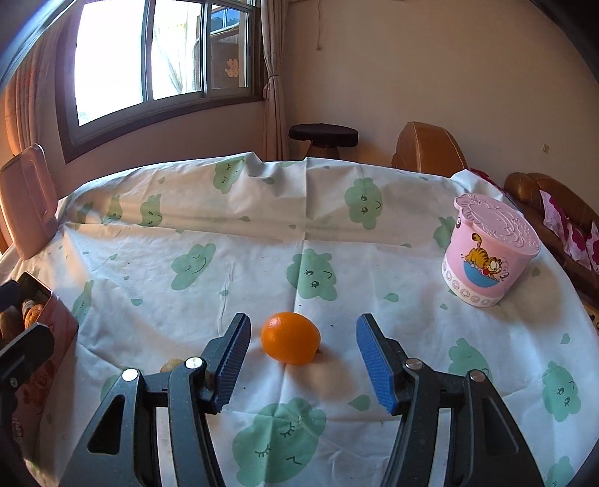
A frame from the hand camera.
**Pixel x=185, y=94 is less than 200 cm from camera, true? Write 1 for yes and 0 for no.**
1

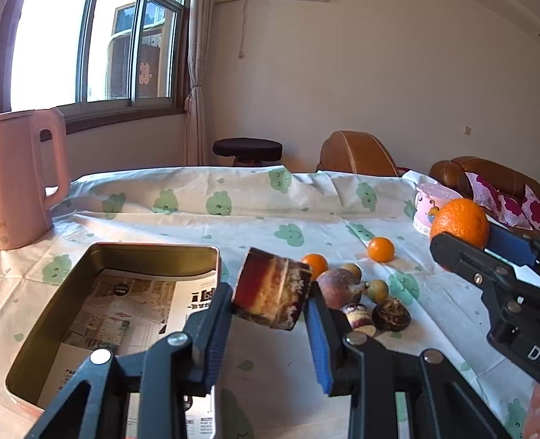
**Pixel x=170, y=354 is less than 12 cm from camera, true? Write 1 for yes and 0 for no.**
1

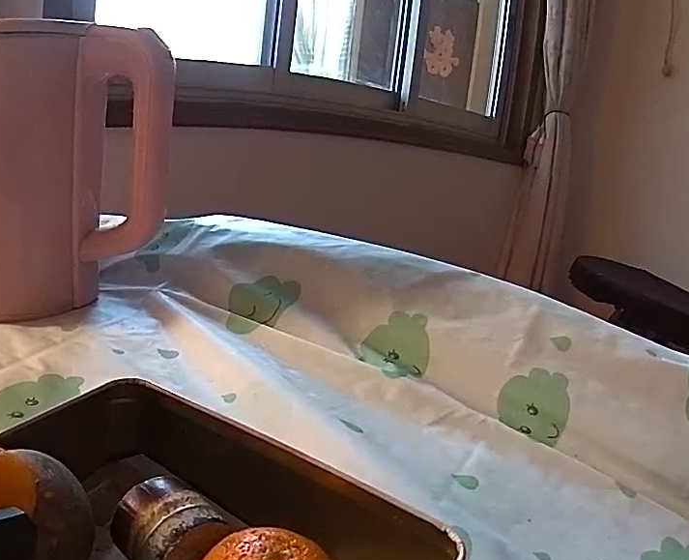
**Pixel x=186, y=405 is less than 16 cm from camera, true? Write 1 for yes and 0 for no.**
0

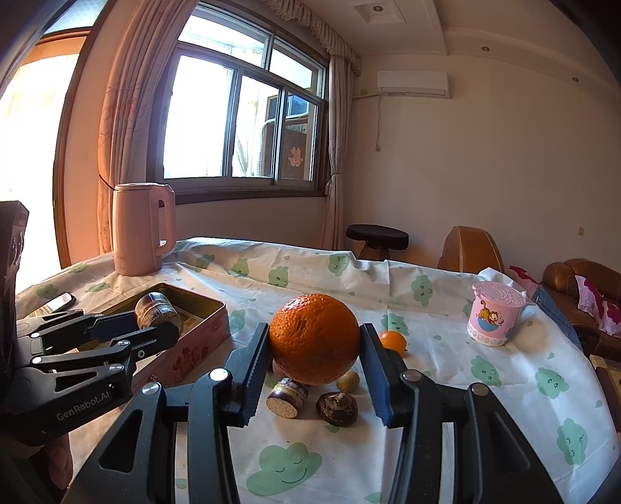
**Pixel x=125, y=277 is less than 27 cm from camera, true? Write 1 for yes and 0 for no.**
0

